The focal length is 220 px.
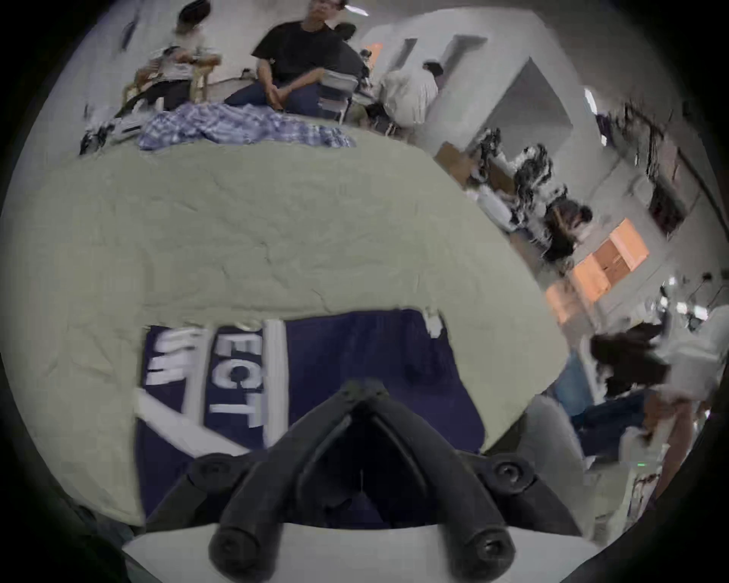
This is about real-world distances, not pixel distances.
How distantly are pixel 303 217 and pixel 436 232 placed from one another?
0.283m

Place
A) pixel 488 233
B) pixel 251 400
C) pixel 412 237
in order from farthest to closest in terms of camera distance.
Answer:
pixel 488 233
pixel 412 237
pixel 251 400

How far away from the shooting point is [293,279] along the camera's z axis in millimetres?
249

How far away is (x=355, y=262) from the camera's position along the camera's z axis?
0.303 meters

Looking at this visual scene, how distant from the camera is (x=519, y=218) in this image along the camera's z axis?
204.3 cm

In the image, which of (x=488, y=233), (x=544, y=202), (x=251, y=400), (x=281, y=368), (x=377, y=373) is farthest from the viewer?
(x=544, y=202)

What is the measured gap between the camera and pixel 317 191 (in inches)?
14.90

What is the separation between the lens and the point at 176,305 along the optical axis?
0.174m

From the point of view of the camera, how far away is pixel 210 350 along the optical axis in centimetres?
16.7

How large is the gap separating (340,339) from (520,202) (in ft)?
8.867

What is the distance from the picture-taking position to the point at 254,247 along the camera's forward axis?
25.4cm

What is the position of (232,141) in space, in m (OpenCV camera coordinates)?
(-0.340, -0.390, 0.400)

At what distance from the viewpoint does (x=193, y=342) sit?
0.536 ft

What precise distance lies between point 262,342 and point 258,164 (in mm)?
395

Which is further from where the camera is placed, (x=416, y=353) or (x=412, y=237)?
(x=412, y=237)

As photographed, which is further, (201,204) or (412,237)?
(412,237)

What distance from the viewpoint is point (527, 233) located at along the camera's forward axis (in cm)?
279.8

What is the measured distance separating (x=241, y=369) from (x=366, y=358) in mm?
124

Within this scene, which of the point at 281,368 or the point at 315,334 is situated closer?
the point at 281,368

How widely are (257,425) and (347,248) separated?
0.252 meters

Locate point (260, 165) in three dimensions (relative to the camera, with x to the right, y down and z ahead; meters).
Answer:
(-0.224, -0.273, 0.377)

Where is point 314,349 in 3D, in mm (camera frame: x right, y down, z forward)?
(-50, 57, 206)

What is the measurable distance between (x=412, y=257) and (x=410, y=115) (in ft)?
6.561
